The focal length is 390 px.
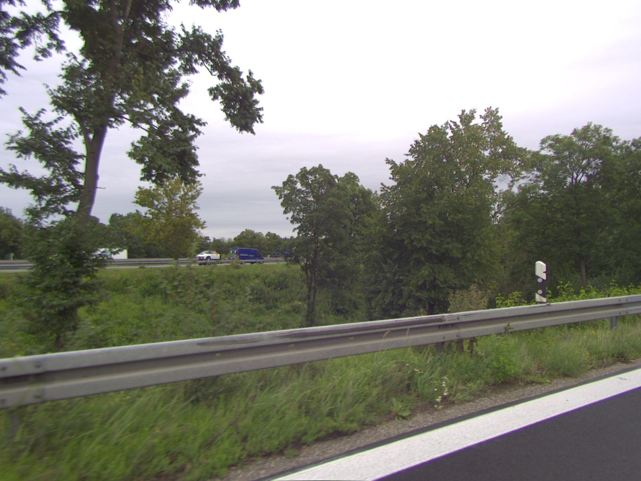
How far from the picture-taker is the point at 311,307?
3582 centimetres

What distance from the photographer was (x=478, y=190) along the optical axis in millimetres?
19808

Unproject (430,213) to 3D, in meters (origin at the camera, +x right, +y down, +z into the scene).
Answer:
(5.35, -1.23, 19.03)

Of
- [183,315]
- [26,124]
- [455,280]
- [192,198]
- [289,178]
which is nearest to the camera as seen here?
[26,124]

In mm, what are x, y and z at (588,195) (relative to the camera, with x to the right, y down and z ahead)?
(21027, -3373, 30804)

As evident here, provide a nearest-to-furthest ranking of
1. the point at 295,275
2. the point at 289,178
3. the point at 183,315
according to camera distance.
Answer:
the point at 183,315
the point at 289,178
the point at 295,275

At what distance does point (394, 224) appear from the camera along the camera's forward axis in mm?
20882

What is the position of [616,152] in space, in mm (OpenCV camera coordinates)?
(25806, -7346, 34248)

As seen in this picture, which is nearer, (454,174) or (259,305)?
(454,174)

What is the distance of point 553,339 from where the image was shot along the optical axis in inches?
186

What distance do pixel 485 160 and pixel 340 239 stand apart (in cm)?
1746

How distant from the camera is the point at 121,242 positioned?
895cm

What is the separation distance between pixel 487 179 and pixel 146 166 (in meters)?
17.0

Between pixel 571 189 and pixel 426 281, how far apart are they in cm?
1881

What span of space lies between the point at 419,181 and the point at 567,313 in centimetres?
1515

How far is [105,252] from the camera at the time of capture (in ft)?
28.4

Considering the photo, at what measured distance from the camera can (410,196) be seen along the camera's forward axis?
21008mm

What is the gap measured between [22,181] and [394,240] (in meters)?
17.2

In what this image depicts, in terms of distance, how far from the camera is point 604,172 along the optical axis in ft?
96.7

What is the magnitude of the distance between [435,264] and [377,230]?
3490 mm

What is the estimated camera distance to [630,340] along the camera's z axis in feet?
18.7

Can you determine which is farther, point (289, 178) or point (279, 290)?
point (279, 290)

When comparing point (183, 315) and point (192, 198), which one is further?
point (192, 198)
